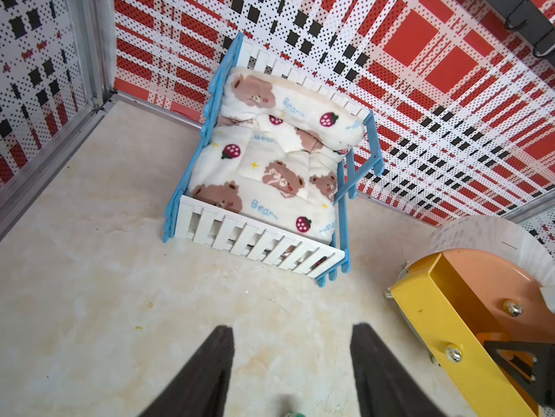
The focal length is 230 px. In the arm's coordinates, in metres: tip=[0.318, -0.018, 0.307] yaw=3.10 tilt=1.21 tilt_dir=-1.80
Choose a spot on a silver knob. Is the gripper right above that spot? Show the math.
Silver knob: at (454, 355)
Where the gripper would land: (186, 391)
Offset right in the image ~ 0.352 m
Offset up in the image ~ 0.041 m
Image right, in the arm's axes = (cos(yaw), sin(yaw)) = (cos(3.10), sin(3.10)) = (-0.999, 0.042)
Image up, in the arm's axes = (-sin(yaw), cos(yaw)) = (-0.042, -0.999)
Move = offset right * image right + offset up * image up = 0.352 * (-0.999, 0.042) + 0.041 * (-0.042, -0.999) = (-0.353, -0.026) m
New position = tip + move = (0.318, -0.018) + (-0.353, -0.026) = (-0.035, -0.044) m
Distance to move = sqrt((-0.353)**2 + (-0.026)**2) = 0.354 m
Lined up (within 0.02 m)? 0.354 >= 0.02, so no
